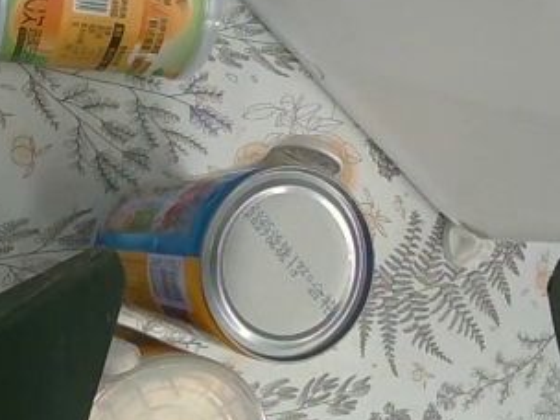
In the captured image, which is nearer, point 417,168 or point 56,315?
point 56,315

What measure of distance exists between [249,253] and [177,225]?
0.096 feet

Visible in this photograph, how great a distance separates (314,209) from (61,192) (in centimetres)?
15.2

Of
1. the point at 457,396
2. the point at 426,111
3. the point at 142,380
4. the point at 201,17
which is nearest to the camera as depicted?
the point at 142,380

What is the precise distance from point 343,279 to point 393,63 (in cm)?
14.2

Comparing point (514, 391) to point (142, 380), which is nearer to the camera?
point (142, 380)

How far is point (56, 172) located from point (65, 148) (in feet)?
0.04

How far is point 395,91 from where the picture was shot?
36.3 centimetres

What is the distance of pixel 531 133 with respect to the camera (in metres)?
0.32

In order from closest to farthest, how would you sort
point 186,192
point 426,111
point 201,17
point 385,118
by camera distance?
point 186,192
point 201,17
point 426,111
point 385,118

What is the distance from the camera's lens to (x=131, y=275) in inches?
11.23

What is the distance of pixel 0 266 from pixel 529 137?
0.814ft

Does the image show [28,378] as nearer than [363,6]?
Yes

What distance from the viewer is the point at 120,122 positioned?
35.7 centimetres

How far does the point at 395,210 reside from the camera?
0.43 meters

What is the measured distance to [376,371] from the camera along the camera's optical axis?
16.72 inches

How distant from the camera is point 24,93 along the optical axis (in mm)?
336

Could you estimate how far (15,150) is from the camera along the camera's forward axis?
334mm

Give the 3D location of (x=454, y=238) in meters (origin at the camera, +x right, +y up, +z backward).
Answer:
(0.111, -0.018, -0.447)

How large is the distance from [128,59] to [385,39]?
0.12m

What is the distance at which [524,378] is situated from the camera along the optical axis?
48.2cm

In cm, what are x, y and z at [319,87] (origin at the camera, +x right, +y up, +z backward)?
(2.3, 7.1, -41.1)

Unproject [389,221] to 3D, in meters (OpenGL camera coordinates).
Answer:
(0.067, -0.007, -0.432)
